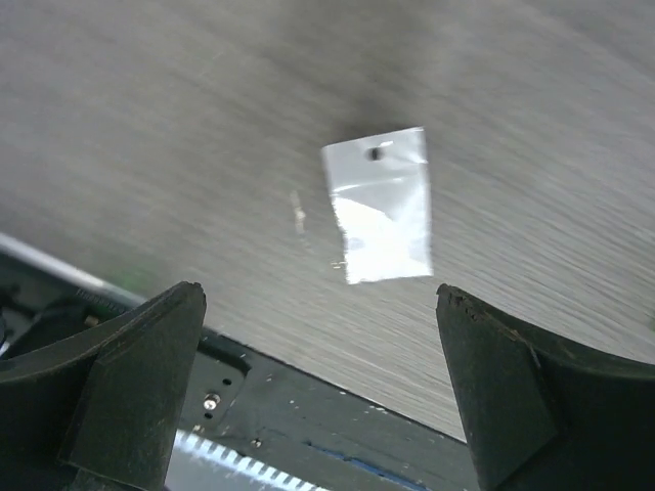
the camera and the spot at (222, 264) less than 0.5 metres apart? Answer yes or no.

yes

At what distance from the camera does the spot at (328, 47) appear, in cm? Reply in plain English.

In this image, the depth of the spot at (328, 47) is roughly 16.8 centimetres.

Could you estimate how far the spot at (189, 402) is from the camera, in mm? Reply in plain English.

The estimated depth of the spot at (189, 402) from the camera is 277 millimetres.

